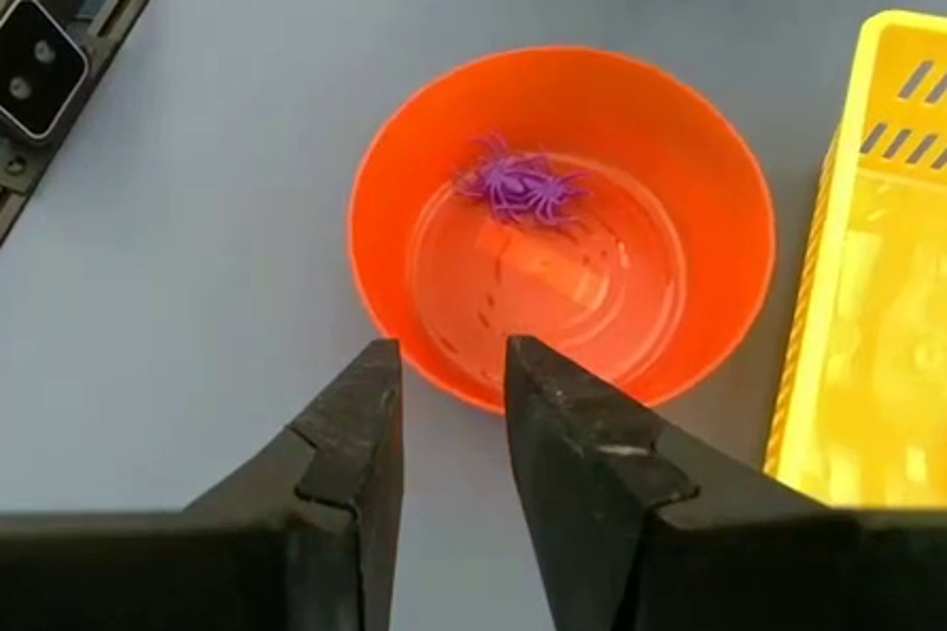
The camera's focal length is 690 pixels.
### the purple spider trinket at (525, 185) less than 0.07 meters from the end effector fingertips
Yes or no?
no

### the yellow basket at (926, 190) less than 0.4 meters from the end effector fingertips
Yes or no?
yes

